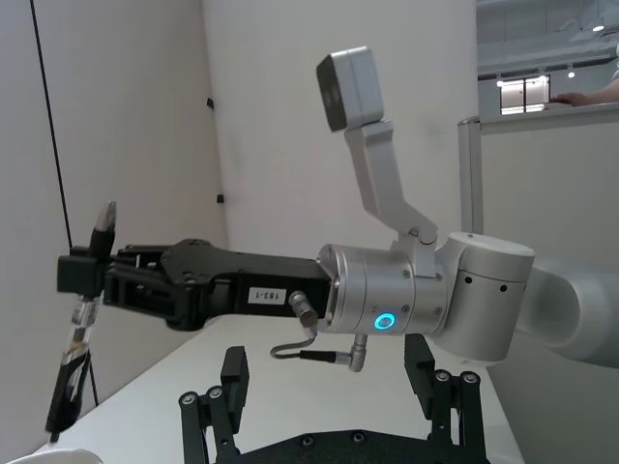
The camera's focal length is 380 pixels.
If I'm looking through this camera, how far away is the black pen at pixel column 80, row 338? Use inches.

8.4 inches.

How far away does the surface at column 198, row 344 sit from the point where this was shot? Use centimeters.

69.8 centimeters.

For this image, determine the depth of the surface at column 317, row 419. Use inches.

17.8 inches.

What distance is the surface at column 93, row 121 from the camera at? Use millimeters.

513 millimeters.

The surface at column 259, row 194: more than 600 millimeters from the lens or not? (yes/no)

Yes.

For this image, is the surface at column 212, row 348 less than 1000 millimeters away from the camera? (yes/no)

Yes.

